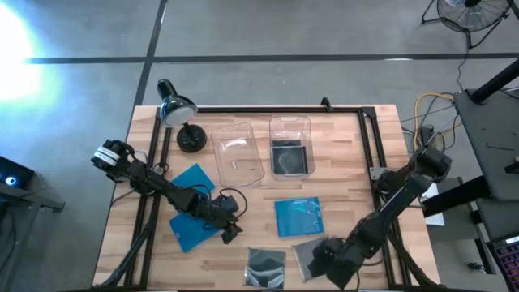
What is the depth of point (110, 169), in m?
0.683
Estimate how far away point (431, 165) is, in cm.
66.1
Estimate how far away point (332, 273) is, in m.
0.766
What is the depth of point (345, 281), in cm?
75.2
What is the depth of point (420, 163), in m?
0.681
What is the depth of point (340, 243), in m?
0.825
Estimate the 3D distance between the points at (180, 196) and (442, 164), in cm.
71.1
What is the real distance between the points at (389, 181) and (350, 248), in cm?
30.3
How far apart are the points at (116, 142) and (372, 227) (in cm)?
72.4
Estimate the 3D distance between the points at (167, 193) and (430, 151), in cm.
71.5
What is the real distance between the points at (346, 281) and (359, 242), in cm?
14.1
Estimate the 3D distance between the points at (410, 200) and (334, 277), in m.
0.317
